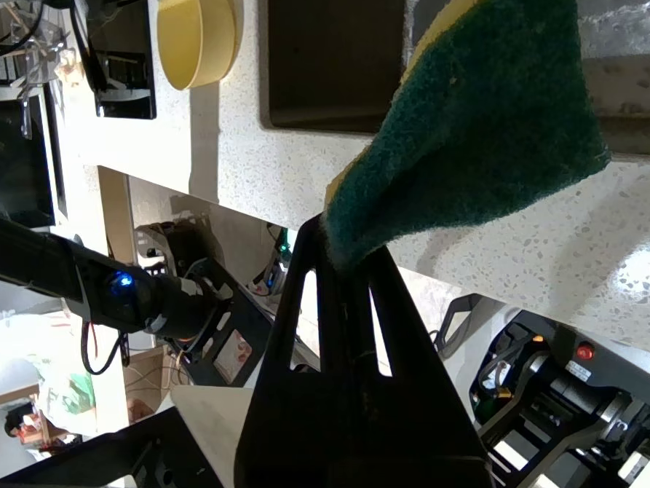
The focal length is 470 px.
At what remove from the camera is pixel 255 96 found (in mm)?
509

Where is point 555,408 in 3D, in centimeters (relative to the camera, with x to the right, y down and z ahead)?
(45.3, 32.6, 94.6)

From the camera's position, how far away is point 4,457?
399.4 centimetres

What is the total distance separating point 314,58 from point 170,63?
0.596 feet

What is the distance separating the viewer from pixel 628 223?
255 millimetres

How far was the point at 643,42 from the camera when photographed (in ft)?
1.334

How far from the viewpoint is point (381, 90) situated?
61.0cm

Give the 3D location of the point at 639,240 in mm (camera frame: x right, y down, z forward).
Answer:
(163, -2, 253)

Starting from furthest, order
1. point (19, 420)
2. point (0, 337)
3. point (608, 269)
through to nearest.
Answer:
1. point (19, 420)
2. point (0, 337)
3. point (608, 269)

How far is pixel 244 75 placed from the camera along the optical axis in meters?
0.519

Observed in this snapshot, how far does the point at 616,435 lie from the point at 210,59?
40.54 inches

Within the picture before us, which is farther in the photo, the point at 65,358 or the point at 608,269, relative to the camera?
the point at 65,358

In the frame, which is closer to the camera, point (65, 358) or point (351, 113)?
point (351, 113)

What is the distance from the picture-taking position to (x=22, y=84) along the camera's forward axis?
41.15 inches

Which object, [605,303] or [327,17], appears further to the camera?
[327,17]

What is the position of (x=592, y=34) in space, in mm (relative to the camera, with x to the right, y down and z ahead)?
(238, -188, 435)

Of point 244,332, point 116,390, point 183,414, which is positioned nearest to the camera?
point 183,414

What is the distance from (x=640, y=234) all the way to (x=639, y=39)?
0.819 ft

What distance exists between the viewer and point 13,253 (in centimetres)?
45.7

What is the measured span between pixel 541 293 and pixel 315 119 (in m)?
0.339

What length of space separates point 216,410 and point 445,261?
0.203 meters

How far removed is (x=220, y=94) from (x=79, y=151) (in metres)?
0.707

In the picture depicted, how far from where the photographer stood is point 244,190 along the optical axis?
54.8 centimetres
